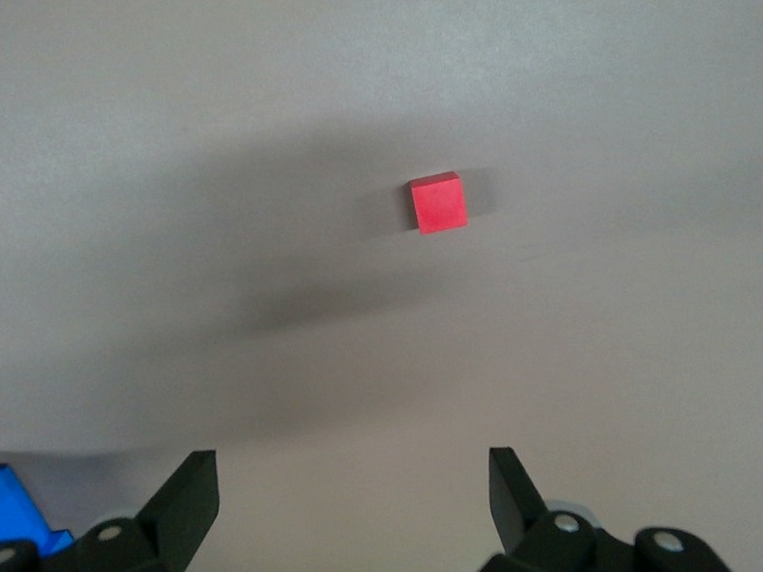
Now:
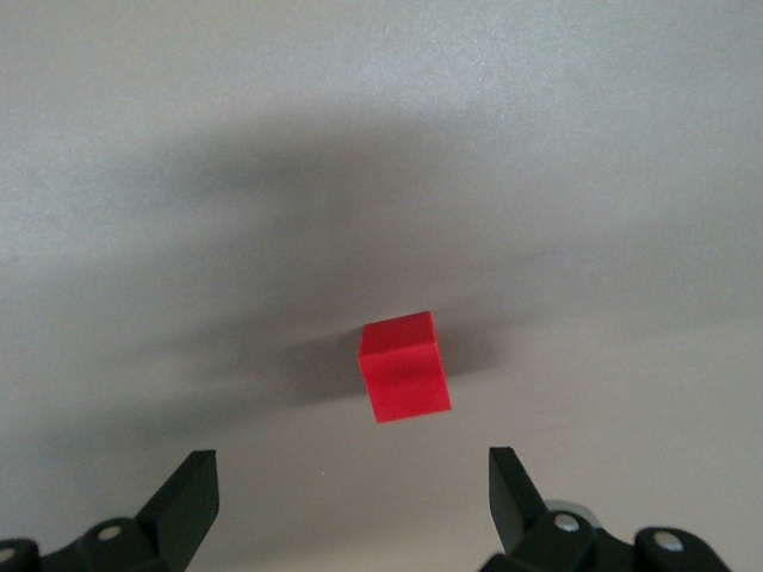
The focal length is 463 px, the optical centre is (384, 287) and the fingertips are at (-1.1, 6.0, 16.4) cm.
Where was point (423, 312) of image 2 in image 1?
[450, 172]
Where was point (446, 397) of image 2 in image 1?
[464, 217]
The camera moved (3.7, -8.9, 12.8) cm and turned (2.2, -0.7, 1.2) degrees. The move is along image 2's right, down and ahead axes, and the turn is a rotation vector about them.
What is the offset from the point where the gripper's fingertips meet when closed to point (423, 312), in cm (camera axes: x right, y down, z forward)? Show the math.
In image 1: (450, 172)
Lens distortion: small
With the camera's turn undone = (450, 172) rotated by (-2.2, 0.7, -1.2) degrees = (453, 189)
Parallax in y = 189 − 312 = -123 px
Pixels from centre = 189 − 287 = -98 px
Depth = (focal length × move down − pixels from centre × move ahead) / parallax = (463 × (-8.9) − (-98) × 12.8) / (-123) = (-4120.7 − (-1254.4)) / (-123) = -2866.3 / (-123) = 23.3 cm
Right of the camera = (x − centre x) × depth / focal length = (423 − 384) × 23.3 / 463 = 2.0 cm
Down from the camera = (y − centre y) × depth / focal length = (312 − 287) × 23.3 / 463 = 1.3 cm
From the fingertips = (right, down, depth) − fingertips = (2.0, 1.3, 23.3) − (-1.1, 6.0, 16.4) = (3.1, -4.7, 6.9) cm
If I closed now, would that point be between the fingertips? no
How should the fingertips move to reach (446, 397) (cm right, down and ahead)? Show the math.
In image 1: (464, 217)
Lens distortion: small
With the camera's turn undone = (464, 217) rotated by (-2.2, 0.7, -1.2) degrees = (468, 233)
Parallax in y = 233 − 397 = -164 px
Pixels from centre = 233 − 287 = -54 px
Depth = (focal length × move down − pixels from centre × move ahead) / parallax = (463 × (-8.9) − (-54) × 12.8) / (-164) = (-4120.7 − (-691.2)) / (-164) = -3429.5 / (-164) = 20.9 cm
Right of the camera = (x − centre x) × depth / focal length = (446 − 384) × 20.9 / 463 = 2.8 cm
Down from the camera = (y − centre y) × depth / focal length = (397 − 287) × 20.9 / 463 = 5.0 cm
From the fingertips = (right, down, depth) − fingertips = (2.8, 5.0, 20.9) − (-1.1, 6.0, 16.4) = (3.9, -1.0, 4.5) cm
If I closed now, would that point be between the fingertips? no
